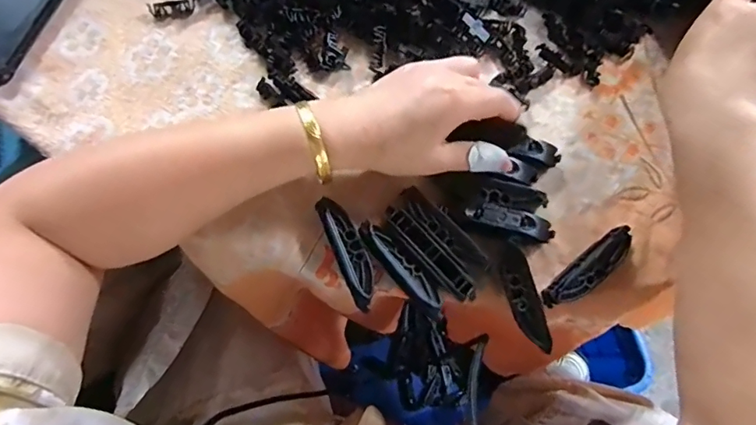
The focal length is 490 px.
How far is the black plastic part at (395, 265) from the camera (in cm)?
32.0
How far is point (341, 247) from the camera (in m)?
0.325
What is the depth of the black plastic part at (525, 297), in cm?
32.8
